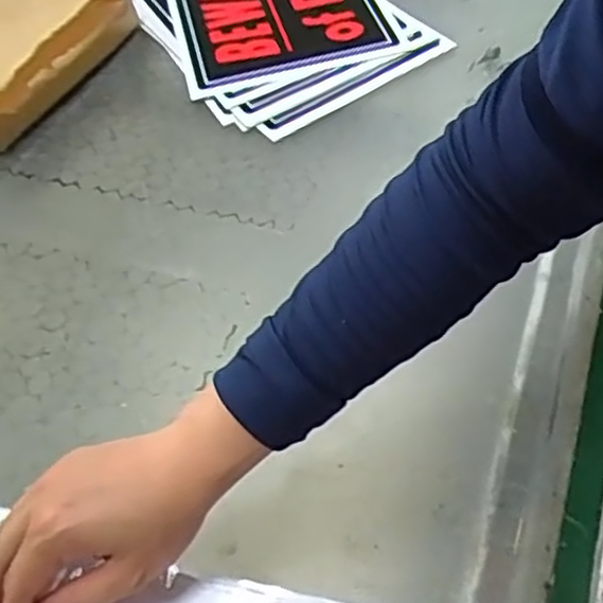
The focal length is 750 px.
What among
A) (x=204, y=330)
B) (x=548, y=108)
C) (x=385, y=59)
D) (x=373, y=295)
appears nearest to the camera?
(x=548, y=108)

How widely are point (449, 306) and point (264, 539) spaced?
20.5 centimetres

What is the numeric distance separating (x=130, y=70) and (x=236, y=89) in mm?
139

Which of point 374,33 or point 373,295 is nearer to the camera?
point 373,295

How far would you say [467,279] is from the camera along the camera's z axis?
41.2 centimetres

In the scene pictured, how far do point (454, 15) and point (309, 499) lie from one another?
0.601 meters

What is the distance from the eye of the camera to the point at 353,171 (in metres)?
0.724

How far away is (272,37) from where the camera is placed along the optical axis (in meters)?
0.865

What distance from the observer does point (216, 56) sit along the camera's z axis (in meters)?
0.854

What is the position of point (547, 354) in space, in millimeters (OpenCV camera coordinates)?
(188, 41, 564)

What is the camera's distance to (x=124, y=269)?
0.675 meters

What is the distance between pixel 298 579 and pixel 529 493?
0.160 m

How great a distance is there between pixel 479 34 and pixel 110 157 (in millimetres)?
430

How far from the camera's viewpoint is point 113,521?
418 mm

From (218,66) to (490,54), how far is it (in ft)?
0.996

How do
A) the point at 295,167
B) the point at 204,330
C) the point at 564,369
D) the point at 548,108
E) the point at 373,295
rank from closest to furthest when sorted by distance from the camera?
the point at 548,108 < the point at 373,295 < the point at 564,369 < the point at 204,330 < the point at 295,167

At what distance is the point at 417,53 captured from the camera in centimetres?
82.0

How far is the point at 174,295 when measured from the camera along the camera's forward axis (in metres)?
0.649

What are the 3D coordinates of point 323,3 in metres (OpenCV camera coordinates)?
(0.027, -0.364, 0.900)

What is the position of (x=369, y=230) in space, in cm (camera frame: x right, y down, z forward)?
(3.9, -4.0, 42.5)

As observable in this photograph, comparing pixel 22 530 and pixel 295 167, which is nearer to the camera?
pixel 22 530

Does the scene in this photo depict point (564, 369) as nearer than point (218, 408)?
No

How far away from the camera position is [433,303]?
417mm
